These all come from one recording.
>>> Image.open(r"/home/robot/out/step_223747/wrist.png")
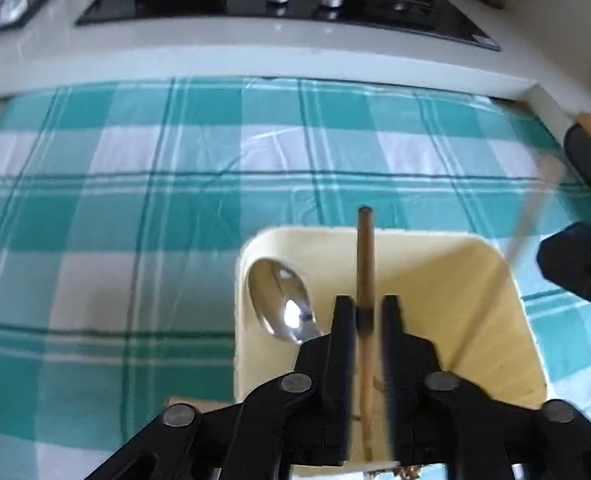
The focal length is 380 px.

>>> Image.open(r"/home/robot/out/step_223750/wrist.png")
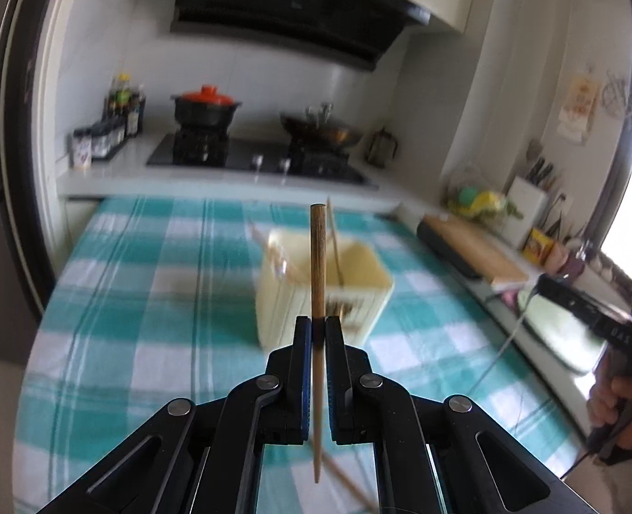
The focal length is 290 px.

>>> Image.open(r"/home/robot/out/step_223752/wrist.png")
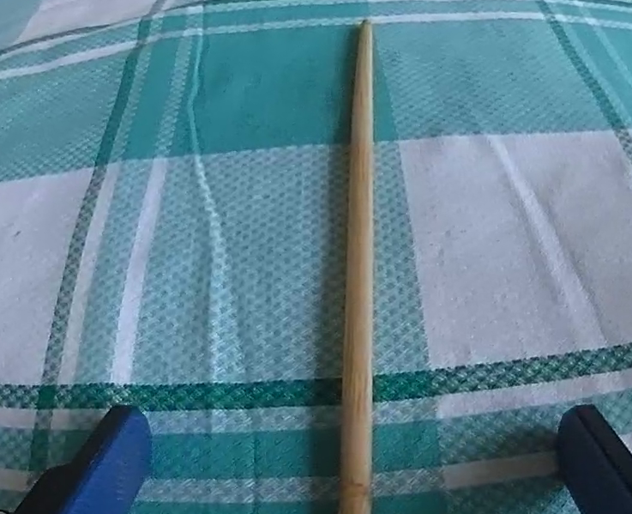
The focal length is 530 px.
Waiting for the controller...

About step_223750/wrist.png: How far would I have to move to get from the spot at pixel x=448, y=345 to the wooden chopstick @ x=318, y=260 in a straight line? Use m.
0.447

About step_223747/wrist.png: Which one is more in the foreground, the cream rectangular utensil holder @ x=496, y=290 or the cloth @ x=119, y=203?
cream rectangular utensil holder

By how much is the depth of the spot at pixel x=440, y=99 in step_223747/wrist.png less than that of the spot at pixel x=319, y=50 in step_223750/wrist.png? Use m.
0.445

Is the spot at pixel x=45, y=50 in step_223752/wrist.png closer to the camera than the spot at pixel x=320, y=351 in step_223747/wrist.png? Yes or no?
no

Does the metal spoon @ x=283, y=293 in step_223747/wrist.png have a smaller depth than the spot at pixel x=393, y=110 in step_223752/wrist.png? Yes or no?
no

